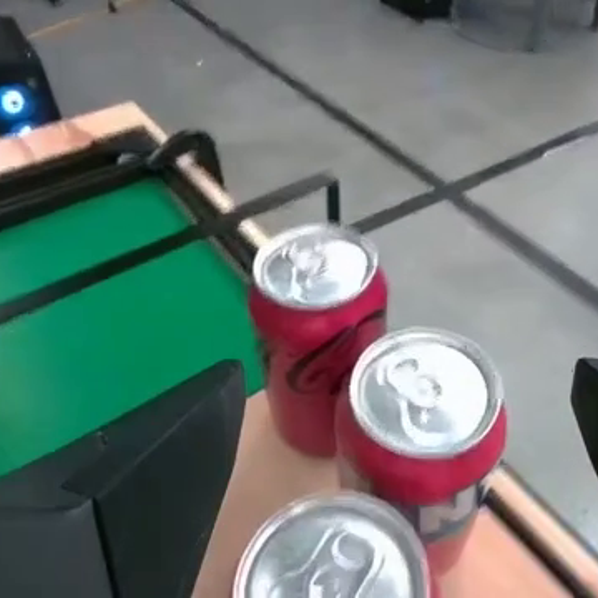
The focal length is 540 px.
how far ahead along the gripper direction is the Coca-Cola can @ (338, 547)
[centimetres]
2.4
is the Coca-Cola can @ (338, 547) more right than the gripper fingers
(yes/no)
no
